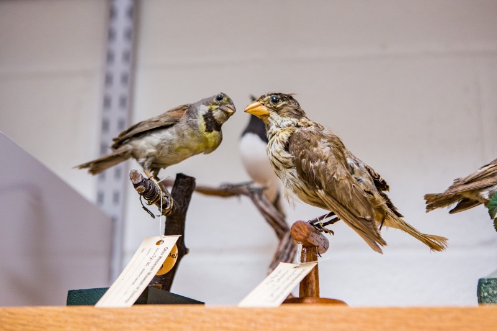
- The brown sparrow specimen located at (328, 171): less than 30 cm from camera?
= nope
- From where this photo was taken, how far away is the round wooden disc in cm?
= 52.7
- What distance separates the brown sparrow specimen located at (328, 171) from the round wooden disc located at (314, 300) in cm?
= 8.9
- what is the distance from camera to the surface at (410, 200) minus the distance to the paper specimen tag located at (138, 272)
[cm]
= 27.9
- What's the distance from my viewpoint to the surface at (106, 200) in cm?
= 83.9
- How much distance separates the camera from the surface at (394, 125) in cm?
= 82.8
